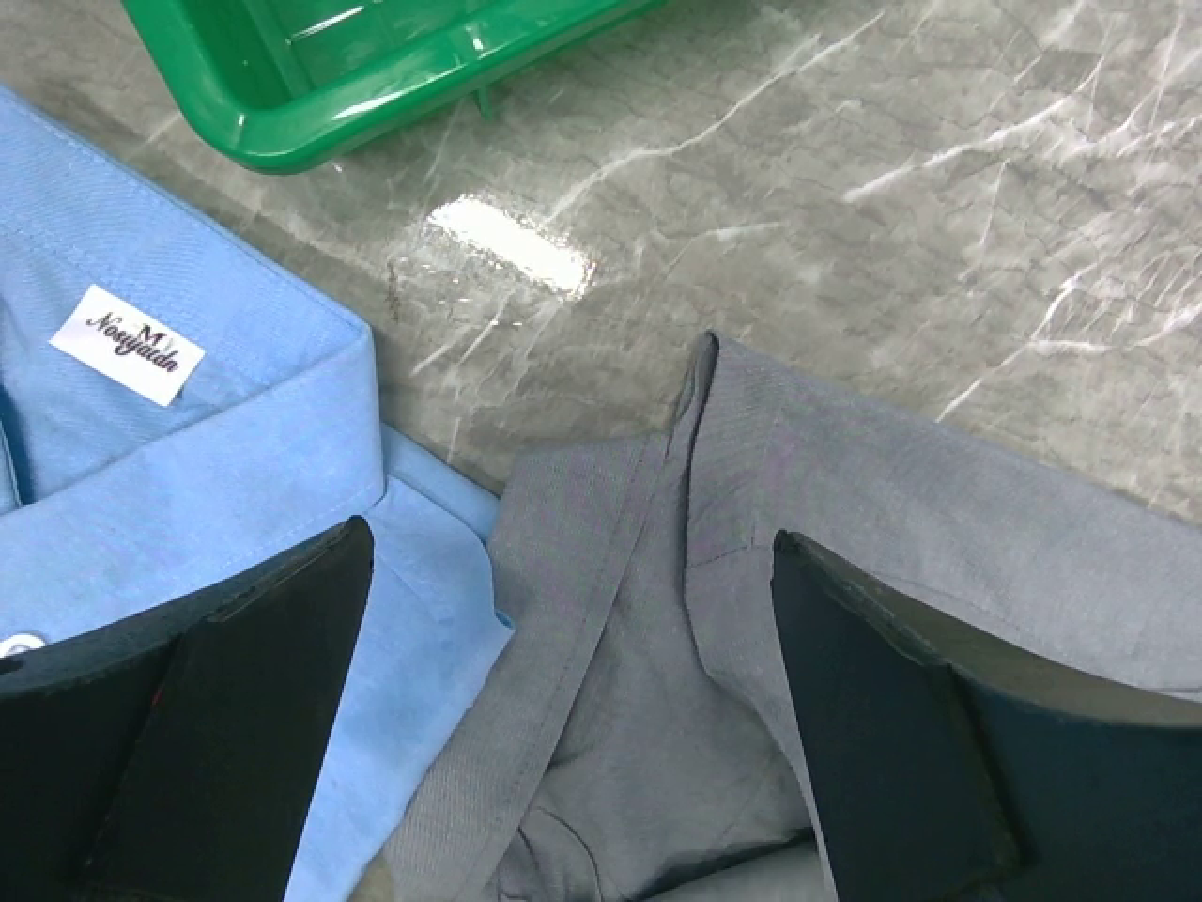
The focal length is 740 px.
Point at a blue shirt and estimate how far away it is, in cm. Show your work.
Pixel: (136, 502)
Edge pixels: (44, 636), (342, 308)
Size in the image = √((342 - 44)² + (636 - 308)²) = 443 px
Physical size ≈ 12.2 cm
Distance from the camera = focal length × physical size / size in the image = 740 × 12.2 / 443 = 20.4 cm
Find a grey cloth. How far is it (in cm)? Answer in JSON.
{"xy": [624, 760], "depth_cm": 25.6}
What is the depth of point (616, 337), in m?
0.236
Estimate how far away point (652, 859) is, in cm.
26.3
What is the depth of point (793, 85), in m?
0.229
